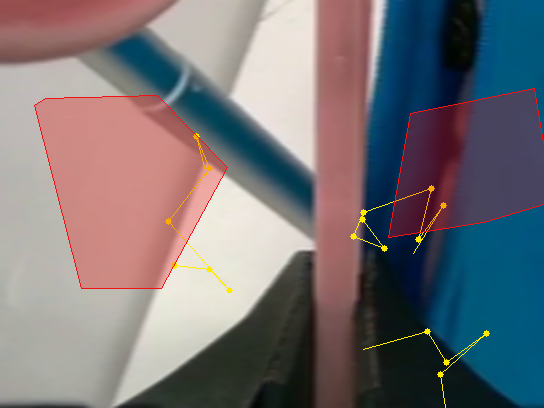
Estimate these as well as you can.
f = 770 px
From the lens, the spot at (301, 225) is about 12.7 inches away.
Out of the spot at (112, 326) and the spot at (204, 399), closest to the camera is the spot at (204, 399).
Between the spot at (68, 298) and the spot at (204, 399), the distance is 18.7 inches.
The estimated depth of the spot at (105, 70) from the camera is 9.2 inches.
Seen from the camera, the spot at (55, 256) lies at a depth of 20.7 inches.
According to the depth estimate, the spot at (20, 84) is 19.6 inches from the camera.
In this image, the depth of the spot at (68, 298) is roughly 21.1 inches.
